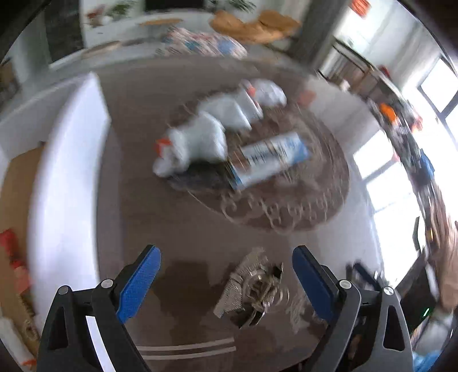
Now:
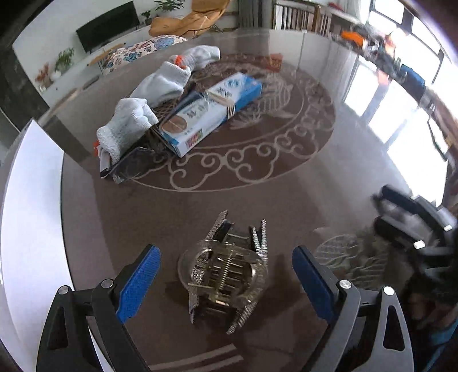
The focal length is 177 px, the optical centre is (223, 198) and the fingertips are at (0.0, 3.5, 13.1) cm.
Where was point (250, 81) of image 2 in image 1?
[303, 150]
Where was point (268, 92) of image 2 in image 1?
[308, 158]
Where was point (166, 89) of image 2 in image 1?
[238, 121]
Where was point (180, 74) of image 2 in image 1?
[253, 112]
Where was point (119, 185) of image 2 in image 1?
[173, 190]
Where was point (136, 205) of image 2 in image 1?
[186, 216]
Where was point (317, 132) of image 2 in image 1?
[329, 209]
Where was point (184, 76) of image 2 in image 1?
[255, 115]
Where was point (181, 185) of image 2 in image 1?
[229, 215]
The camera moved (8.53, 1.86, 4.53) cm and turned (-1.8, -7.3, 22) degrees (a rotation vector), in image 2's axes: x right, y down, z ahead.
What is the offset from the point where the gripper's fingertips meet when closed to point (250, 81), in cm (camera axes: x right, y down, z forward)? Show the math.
Match in image 1: (303, 150)
Lens distortion: significant, but it mostly cancels in the depth
Without the rotation = (303, 150) rotated by (1.8, 7.3, -22) degrees = (305, 108)
Shift in x = 305 − 250 = 55 px
Pixels from centre = 305 − 223 = 82 px
Depth = (focal length × move right − pixels from centre × move ahead) ÷ shift = (177 × 8.53 − 82 × 4.53) ÷ 55 = (1509.81 − 371.46) ÷ 55 = 1138.35 ÷ 55 = 20.7 cm
Right of the camera ≈ 3.8 cm
Down from the camera ≈ -16.5 cm
From the fingertips = (right, down, depth) − fingertips = (3.8, -16.5, 20.7) − (0.0, 3.5, 13.1) = (3.8, -20.0, 7.6) cm
Between the fingers? no
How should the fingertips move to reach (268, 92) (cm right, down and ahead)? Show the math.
Match in image 1: (308, 158)
Lens distortion: significant, but it mostly cancels in the depth
Without the rotation = (308, 158) rotated by (1.8, 7.3, -22) degrees = (314, 114)
Shift in x = 314 − 268 = 46 px
Pixels from centre = 314 − 223 = 91 px
Depth = (focal length × move right − pixels from centre × move ahead) ÷ shift = (177 × 8.53 − 91 × 4.53) ÷ 46 = (1509.81 − 412.23) ÷ 46 = 1097.58 ÷ 46 = 23.9 cm
Right of the camera ≈ 7.1 cm
Down from the camera ≈ -17.1 cm
From the fingertips = (right, down, depth) − fingertips = (7.1, -17.1, 23.9) − (0.0, 3.5, 13.1) = (7.1, -20.6, 10.8) cm
Between the fingers? no
